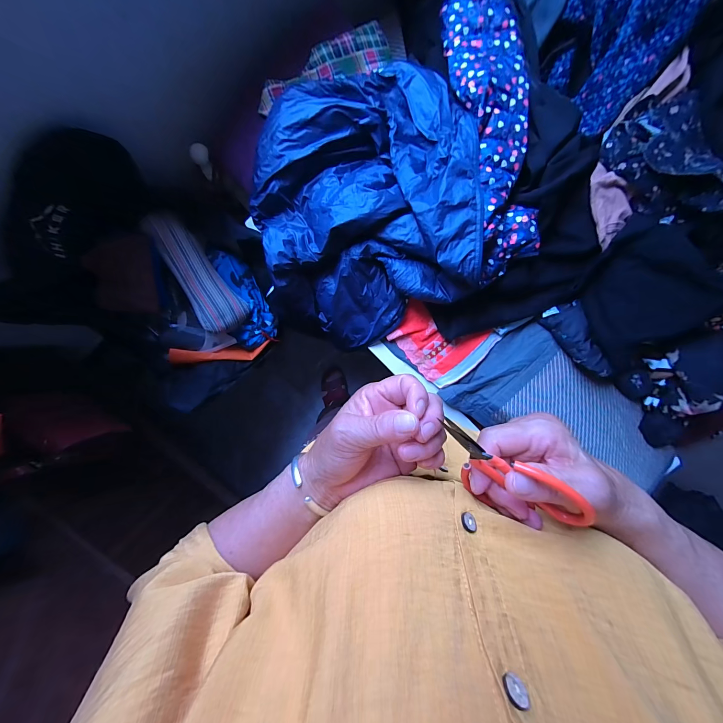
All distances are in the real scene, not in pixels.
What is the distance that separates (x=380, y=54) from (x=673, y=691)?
92.9 cm

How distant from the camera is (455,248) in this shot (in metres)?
0.561

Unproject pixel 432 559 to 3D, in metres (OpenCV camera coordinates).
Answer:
(0.043, 0.122, 0.187)

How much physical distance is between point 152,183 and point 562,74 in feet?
2.940

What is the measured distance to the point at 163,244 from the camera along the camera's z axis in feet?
2.233

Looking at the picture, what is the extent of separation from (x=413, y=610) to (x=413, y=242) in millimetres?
572

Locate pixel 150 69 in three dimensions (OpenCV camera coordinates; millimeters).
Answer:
(-405, -560, 585)

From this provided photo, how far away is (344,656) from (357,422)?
0.406 ft

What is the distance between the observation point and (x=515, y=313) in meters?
0.696

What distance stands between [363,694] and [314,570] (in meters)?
0.066

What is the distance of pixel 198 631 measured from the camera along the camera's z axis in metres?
0.184

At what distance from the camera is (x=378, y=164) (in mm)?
631

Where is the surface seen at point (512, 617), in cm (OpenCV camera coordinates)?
(8.5, 14.4, 17.2)

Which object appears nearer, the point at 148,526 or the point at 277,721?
the point at 277,721

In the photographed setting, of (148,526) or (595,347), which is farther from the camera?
(148,526)

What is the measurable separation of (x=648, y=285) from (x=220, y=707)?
0.851m

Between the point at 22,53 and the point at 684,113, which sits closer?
the point at 22,53

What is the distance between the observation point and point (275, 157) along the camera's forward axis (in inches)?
23.12

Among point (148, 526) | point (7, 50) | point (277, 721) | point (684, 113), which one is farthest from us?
point (148, 526)

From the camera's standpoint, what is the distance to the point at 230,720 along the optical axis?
5.69 inches

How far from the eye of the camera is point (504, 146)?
22.21 inches

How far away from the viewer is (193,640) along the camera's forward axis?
0.178 m

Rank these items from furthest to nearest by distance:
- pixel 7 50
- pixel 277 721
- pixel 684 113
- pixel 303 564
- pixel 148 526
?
pixel 148 526, pixel 684 113, pixel 7 50, pixel 303 564, pixel 277 721
